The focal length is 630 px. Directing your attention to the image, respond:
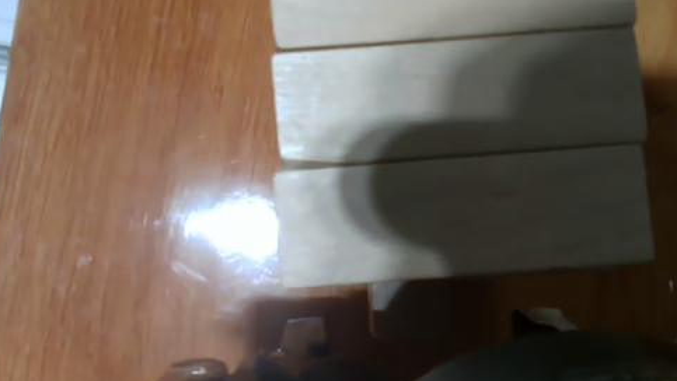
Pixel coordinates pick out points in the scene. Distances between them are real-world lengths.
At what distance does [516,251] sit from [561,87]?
0.034 m

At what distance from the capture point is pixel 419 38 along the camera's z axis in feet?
0.423

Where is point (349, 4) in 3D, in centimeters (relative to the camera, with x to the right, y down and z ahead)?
(0.2, -3.7, 12.8)

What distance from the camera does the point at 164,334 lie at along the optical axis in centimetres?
24.1

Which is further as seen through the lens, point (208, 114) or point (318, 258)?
point (208, 114)

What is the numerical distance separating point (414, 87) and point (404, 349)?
14.1 cm

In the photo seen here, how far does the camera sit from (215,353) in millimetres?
241

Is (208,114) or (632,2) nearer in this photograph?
(632,2)

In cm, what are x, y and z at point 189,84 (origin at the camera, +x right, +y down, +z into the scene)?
(-5.8, -4.1, 24.5)

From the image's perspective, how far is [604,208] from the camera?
0.129m

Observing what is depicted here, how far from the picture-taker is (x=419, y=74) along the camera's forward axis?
129 millimetres

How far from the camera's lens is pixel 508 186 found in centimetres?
12.9

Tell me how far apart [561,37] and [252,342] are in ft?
0.533

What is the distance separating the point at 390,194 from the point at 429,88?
0.074ft

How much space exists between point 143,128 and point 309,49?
135mm

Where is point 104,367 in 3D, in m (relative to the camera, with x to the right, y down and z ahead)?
(-0.089, 0.067, 0.239)

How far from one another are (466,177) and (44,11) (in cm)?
19.4

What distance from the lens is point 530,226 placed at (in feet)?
0.423

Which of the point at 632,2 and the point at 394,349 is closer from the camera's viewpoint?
the point at 632,2

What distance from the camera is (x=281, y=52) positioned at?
0.420ft

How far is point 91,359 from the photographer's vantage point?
9.41 inches
